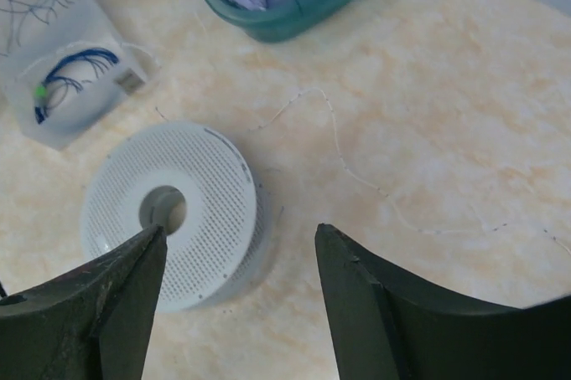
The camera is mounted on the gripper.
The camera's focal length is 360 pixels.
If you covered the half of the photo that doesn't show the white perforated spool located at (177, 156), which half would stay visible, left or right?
left
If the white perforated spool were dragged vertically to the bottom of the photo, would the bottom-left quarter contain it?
yes
